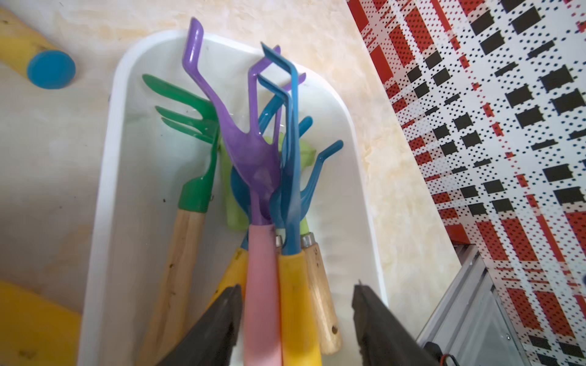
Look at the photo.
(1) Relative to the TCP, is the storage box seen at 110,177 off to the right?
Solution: Nope.
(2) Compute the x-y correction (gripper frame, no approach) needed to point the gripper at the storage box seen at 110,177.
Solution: 0.080 meters left, 0.049 meters up.
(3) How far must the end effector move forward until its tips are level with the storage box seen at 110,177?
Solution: Roughly 0.018 meters.
